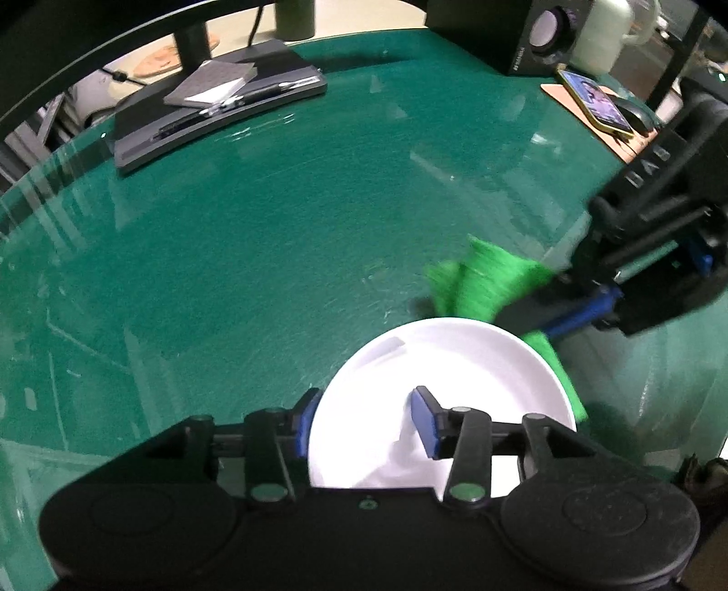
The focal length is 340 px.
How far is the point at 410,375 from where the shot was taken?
14.5 centimetres

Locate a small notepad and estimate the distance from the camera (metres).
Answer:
(211, 82), 0.262 metres

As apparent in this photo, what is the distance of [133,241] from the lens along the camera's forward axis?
0.209 meters

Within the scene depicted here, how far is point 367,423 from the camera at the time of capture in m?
0.136

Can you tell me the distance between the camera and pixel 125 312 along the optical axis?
7.34 inches

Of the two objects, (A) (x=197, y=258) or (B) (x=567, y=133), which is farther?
(B) (x=567, y=133)

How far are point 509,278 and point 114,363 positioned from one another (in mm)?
238

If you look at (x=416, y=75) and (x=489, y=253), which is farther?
(x=416, y=75)

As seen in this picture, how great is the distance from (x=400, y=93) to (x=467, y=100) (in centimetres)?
7.5

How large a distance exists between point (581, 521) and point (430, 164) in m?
0.262

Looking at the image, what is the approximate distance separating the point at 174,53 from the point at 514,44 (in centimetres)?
61.1

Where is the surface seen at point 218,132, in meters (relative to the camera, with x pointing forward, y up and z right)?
(0.260, 0.169, -0.141)

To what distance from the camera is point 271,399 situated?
6.84 inches

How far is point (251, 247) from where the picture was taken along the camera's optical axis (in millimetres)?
211

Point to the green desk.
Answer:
(255, 254)

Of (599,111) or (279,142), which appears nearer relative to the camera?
(279,142)

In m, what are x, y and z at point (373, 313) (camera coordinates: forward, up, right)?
(0.198, -0.001, 0.003)

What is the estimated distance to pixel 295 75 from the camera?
0.929ft

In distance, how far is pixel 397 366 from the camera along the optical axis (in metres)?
0.144
